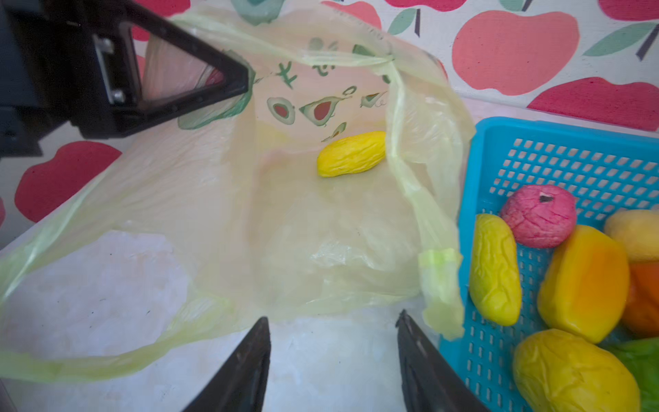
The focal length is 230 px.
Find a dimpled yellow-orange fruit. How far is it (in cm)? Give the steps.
Pixel: (495, 286)
Opposite edges: (495, 215), (495, 322)
Span in the image = 322 − 215 = 107 px
Physical span ≈ 11.1 cm
Depth = focal length × physical span / span in the image = 230 × 11.1 / 107 = 23.9 cm
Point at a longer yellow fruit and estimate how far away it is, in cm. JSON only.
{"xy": [584, 288], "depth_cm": 21.8}
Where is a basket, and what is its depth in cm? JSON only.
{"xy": [602, 165], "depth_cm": 25.8}
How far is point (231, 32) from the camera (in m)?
0.135
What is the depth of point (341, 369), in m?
0.243
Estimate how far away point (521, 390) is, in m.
0.199
